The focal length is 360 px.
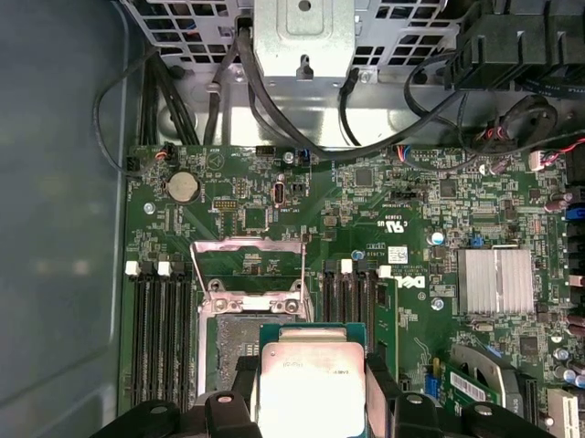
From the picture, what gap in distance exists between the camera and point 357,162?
250mm

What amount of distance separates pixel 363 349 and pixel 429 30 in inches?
7.59

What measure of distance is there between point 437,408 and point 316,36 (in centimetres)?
16.1

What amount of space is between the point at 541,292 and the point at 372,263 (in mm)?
117

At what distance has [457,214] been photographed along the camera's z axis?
0.811 feet

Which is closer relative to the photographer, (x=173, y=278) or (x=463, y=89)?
(x=463, y=89)

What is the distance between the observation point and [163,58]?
255 mm

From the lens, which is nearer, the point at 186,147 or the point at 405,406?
the point at 405,406

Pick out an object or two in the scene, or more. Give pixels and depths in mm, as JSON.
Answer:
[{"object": "cpu", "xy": [310, 383], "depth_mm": 147}, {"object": "green circuit board", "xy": [403, 201], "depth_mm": 245}]

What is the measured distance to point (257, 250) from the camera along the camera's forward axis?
0.801ft

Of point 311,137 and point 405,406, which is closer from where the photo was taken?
point 405,406

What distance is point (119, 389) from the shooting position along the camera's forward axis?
0.234 metres

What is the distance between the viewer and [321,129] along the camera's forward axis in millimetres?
265

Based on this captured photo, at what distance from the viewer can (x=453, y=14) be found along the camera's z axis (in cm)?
20.4

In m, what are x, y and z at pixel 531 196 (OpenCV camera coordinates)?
(0.166, -0.018, 0.247)

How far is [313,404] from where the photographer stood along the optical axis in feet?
0.480

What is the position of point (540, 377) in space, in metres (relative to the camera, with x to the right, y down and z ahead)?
(0.166, 0.103, 0.238)

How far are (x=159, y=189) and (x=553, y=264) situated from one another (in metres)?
0.273
